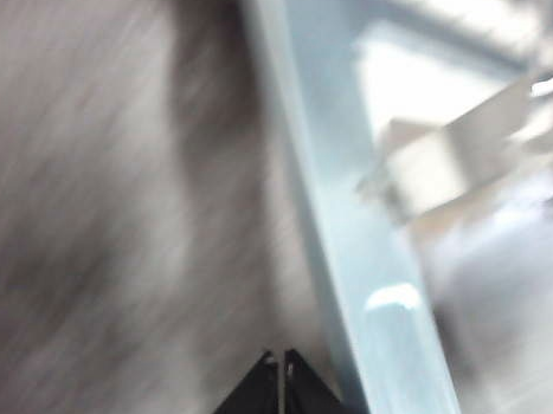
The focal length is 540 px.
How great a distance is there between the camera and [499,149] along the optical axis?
147 millimetres

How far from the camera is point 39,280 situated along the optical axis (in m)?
0.120

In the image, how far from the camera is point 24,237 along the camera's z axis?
0.119m

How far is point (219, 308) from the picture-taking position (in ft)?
0.504

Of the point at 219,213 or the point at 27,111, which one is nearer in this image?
the point at 27,111

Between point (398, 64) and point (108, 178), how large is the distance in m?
0.112

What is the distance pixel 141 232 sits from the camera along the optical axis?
139 mm

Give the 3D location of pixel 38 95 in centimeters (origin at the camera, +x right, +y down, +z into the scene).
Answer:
(-5.4, -2.5, 12.5)

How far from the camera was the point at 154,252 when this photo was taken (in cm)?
14.1

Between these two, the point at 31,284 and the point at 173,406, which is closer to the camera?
the point at 31,284

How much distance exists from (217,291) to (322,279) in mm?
31

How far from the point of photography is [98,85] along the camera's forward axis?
137 mm

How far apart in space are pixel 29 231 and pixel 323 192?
0.074m

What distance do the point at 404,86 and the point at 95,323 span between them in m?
0.132

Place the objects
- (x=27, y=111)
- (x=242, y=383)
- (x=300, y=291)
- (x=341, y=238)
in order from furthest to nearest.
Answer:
(x=300, y=291) > (x=341, y=238) > (x=27, y=111) > (x=242, y=383)

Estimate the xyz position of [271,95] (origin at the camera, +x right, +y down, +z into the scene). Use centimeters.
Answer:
(-0.1, -3.1, 15.3)

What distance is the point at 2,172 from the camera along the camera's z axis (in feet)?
0.386

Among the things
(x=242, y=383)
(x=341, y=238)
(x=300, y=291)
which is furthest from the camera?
(x=300, y=291)

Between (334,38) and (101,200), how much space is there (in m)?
0.084

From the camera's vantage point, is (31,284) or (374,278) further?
(374,278)

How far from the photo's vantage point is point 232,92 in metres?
0.167

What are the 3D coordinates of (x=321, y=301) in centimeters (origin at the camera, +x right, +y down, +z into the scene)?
(1.2, 2.6, 14.7)

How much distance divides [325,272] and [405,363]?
0.037 m
